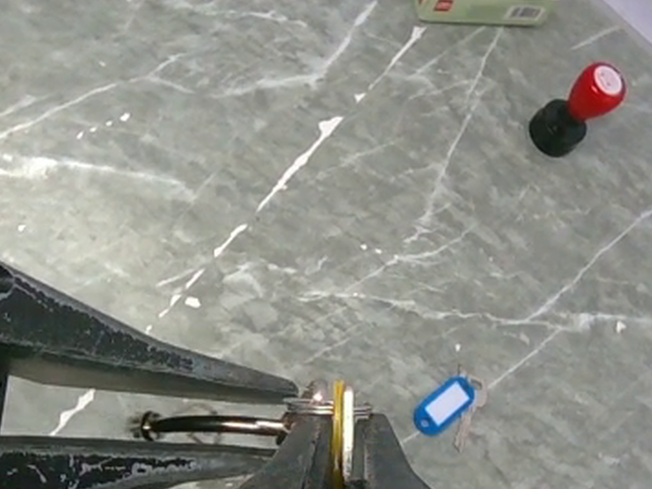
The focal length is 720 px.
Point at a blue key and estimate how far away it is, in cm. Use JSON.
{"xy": [444, 407], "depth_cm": 47.1}
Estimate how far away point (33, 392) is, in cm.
39.3
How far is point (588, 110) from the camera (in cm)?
52.1
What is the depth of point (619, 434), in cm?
51.8
